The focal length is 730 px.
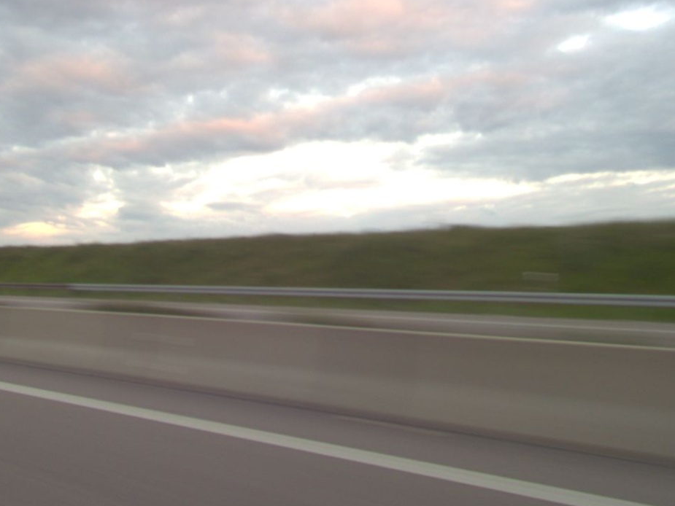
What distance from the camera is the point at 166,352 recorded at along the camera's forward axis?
343 inches

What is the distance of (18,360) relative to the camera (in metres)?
10.2

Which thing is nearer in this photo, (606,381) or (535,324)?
(606,381)

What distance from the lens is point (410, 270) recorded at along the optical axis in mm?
33078

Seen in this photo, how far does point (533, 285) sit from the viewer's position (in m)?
29.4

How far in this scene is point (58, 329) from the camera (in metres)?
9.96

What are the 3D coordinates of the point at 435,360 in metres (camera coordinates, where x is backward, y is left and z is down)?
(-6.73, -0.86, 0.94)

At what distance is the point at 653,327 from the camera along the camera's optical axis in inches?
850

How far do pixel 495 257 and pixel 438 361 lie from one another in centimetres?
2588

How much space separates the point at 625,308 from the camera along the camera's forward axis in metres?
23.1

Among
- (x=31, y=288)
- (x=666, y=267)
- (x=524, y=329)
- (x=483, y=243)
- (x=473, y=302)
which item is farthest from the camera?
(x=31, y=288)

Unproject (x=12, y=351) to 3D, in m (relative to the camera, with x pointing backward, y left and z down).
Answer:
(-10.49, 4.92, 1.45)

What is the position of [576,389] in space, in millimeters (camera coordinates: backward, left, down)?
(-6079, -1861, 1058)

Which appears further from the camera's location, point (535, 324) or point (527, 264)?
point (527, 264)

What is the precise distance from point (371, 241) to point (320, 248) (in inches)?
116

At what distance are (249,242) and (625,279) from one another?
67.6 ft

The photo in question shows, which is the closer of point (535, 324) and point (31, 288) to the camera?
point (535, 324)

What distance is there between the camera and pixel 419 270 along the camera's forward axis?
32893mm

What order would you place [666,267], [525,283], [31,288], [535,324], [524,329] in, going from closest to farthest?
[524,329]
[535,324]
[666,267]
[525,283]
[31,288]

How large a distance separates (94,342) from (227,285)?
2857 cm

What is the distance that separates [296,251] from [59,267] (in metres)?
20.0

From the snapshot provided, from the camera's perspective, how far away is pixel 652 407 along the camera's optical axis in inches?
227

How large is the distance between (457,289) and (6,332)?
22.4m
